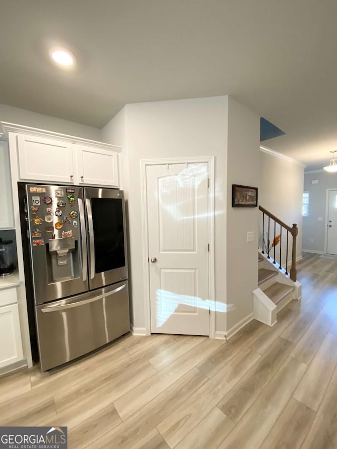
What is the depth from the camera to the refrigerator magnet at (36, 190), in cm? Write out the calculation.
Opposite edges: (29, 189), (45, 190)
True size parallel to the image plane ≈ 14.4 cm
Size in pixels = √((45 - 29)² + (190 - 189)²) = 16 px
Focal length ≈ 190 px
Distance from the camera = focal length × true size / size in pixels = 190 × 14.4 / 16 = 171.0 cm
